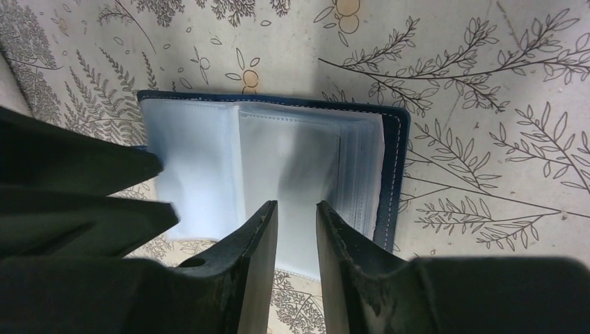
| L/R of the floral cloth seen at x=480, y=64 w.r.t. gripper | Right |
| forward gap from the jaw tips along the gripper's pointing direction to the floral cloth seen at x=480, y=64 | 0.8 in |
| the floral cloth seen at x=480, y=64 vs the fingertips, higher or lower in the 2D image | Higher |
